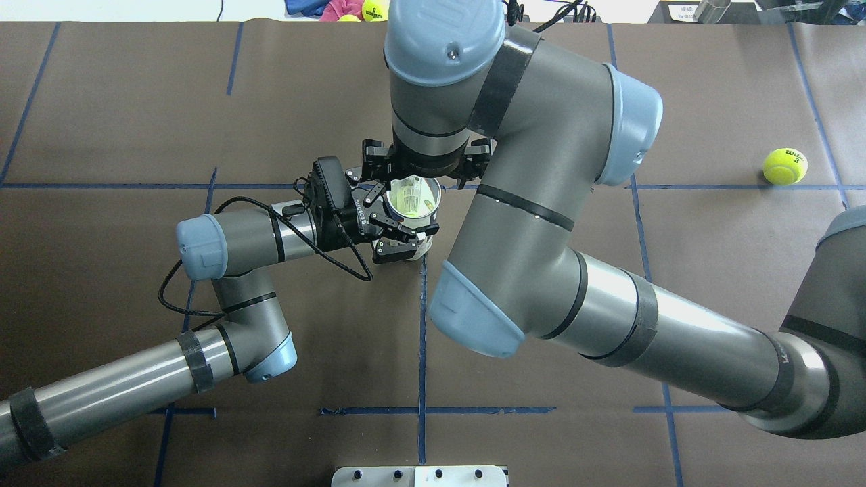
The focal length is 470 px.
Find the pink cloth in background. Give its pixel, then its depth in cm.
(336, 9), 115.8 cm
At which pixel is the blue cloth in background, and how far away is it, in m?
(293, 8), 1.175 m
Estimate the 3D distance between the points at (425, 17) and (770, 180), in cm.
88.4
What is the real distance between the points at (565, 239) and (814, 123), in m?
0.943
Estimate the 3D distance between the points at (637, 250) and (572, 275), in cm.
58.6
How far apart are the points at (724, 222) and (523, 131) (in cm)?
73.4
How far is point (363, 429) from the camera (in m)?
0.743
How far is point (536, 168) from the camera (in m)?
0.312
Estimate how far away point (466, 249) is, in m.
0.330
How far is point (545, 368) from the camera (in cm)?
78.4
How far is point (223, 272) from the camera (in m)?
0.563
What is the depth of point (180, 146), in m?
0.928
